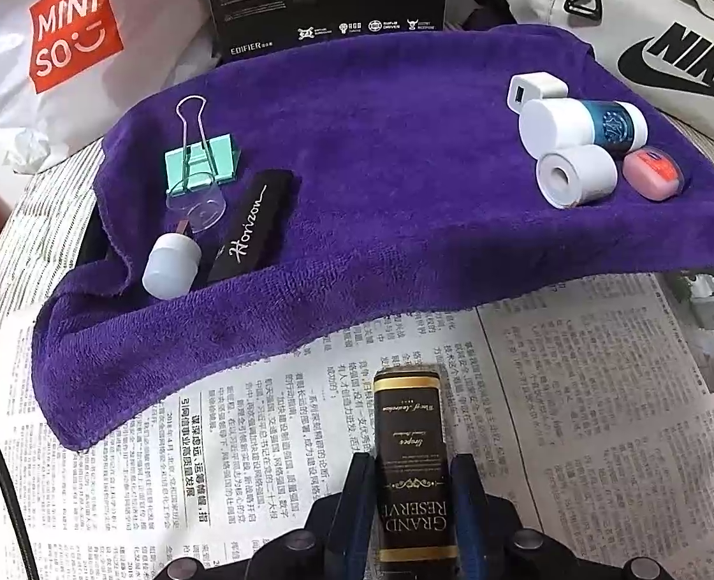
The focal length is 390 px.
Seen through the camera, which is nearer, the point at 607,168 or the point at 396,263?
the point at 396,263

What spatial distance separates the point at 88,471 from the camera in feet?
0.414

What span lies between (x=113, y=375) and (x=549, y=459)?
0.532 ft

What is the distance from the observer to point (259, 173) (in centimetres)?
18.9

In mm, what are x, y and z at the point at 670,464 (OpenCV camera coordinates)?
(118, 61, 101)

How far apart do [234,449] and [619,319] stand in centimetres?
16.5

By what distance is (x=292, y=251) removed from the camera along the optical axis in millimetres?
169

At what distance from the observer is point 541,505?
0.339 feet

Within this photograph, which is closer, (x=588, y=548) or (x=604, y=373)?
(x=588, y=548)

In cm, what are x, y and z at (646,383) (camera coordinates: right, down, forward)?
(11.6, 3.3, 12.3)

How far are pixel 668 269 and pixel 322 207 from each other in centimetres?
17.3

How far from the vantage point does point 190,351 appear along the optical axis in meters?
0.131

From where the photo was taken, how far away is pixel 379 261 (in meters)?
0.123

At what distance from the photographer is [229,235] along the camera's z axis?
0.164 m

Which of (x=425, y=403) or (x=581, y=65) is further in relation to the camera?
(x=581, y=65)

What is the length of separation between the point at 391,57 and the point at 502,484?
27.3cm

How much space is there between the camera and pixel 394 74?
0.253 metres

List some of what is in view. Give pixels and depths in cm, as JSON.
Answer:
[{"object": "purple towel", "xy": [391, 191], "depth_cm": 18.5}, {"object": "black Grand Reserve tube", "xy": [414, 484], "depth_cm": 10.4}]
